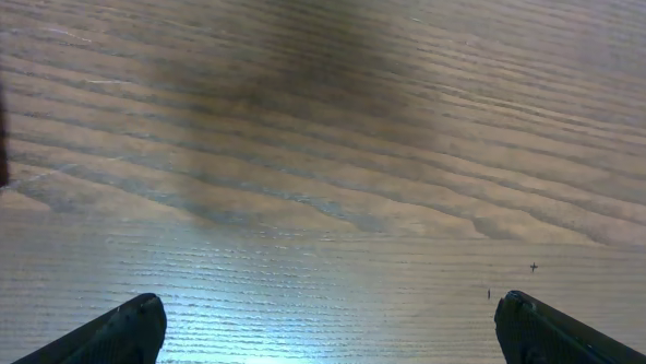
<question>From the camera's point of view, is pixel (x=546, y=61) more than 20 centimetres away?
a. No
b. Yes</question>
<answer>b. Yes</answer>
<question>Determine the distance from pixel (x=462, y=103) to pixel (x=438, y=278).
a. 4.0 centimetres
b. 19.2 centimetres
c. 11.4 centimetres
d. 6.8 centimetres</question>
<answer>c. 11.4 centimetres</answer>
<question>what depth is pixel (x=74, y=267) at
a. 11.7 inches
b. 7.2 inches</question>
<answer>b. 7.2 inches</answer>
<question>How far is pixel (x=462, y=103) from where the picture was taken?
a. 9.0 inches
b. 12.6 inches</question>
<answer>a. 9.0 inches</answer>
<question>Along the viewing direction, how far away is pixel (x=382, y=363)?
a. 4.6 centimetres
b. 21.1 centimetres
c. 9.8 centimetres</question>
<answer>b. 21.1 centimetres</answer>
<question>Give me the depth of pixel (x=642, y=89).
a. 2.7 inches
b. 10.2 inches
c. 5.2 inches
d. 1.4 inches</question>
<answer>b. 10.2 inches</answer>
